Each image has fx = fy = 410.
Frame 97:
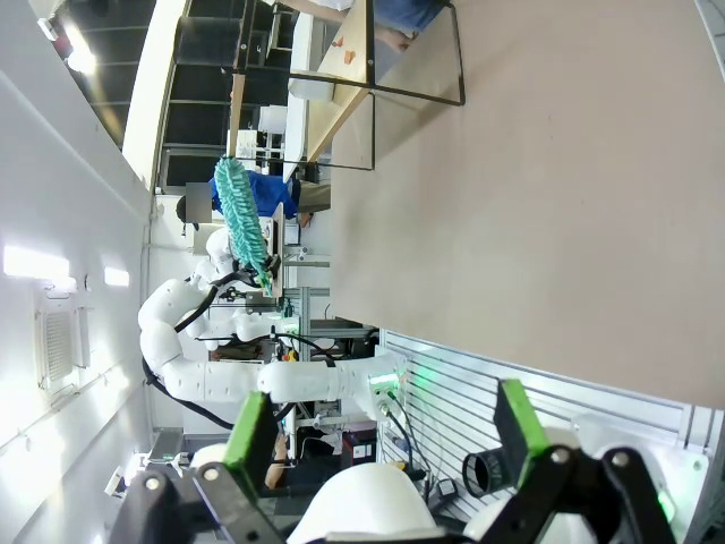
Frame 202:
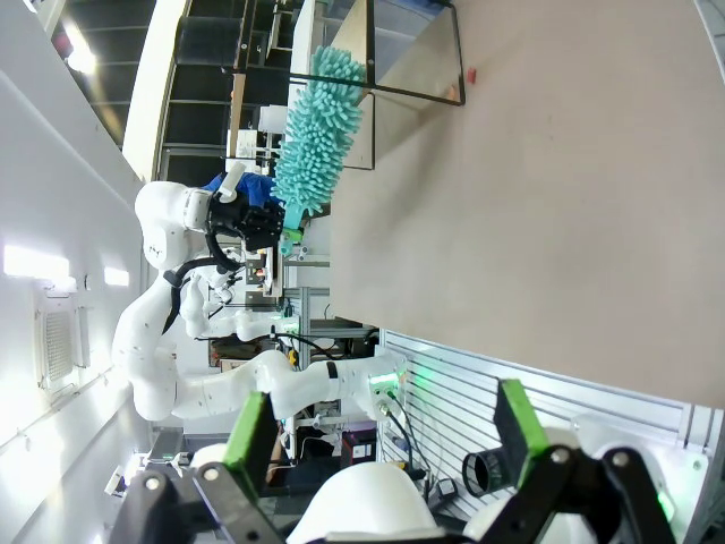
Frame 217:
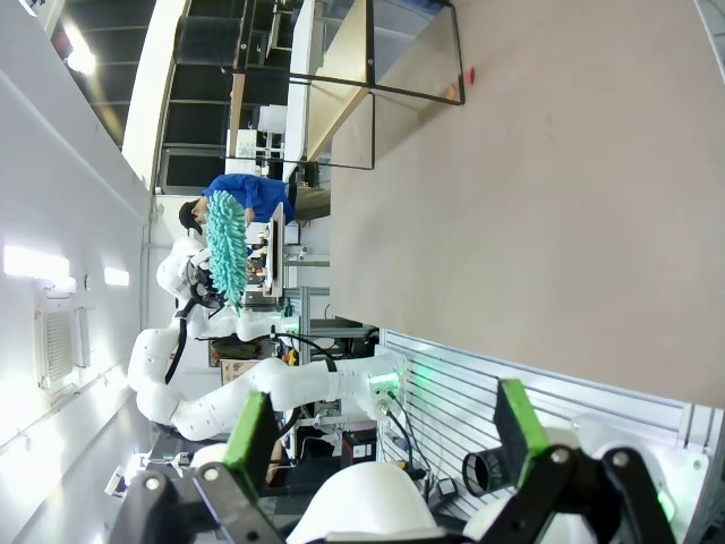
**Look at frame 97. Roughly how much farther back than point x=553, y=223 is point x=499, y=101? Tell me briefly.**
The distance from the camera to point x=499, y=101 exceeds that to point x=553, y=223 by 8.1 centimeters.

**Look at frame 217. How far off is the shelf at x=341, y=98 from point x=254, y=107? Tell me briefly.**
Straight-line distance, point x=254, y=107 to the shelf at x=341, y=98: 509.3 centimeters.

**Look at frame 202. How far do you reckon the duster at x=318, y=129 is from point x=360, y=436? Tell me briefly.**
The actual distance between the duster at x=318, y=129 and point x=360, y=436 is close to 220.6 centimeters.

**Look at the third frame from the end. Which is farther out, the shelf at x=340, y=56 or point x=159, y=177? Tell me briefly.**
Of the shelf at x=340, y=56 and point x=159, y=177, the camera is farther from point x=159, y=177.

